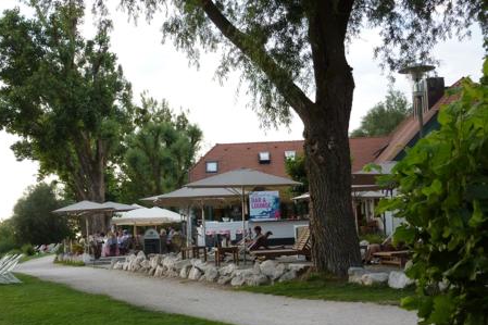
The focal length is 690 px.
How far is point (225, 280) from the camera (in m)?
14.898
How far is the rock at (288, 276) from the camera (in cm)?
1381.2
